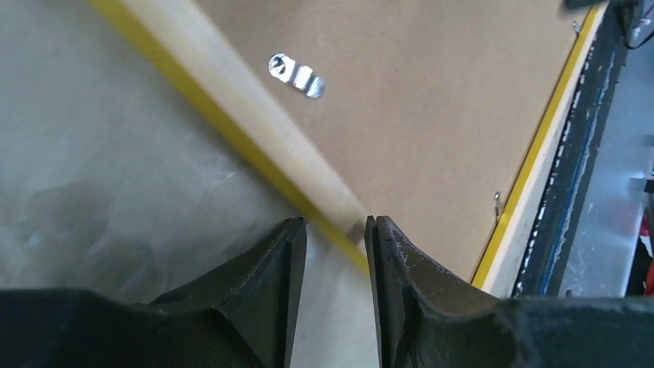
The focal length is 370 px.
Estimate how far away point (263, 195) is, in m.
0.140
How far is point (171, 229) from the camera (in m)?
0.118
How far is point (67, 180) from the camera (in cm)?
9.7
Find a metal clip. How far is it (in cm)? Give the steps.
Location: (294, 73)
Edge pixels: (269, 59), (324, 90)
Size in the image = √((324 - 269)² + (90 - 59)²) = 63 px
True size ≈ 2.5 cm
Distance = focal length × true size / size in the image = 370 × 2.5 / 63 = 14.7 cm
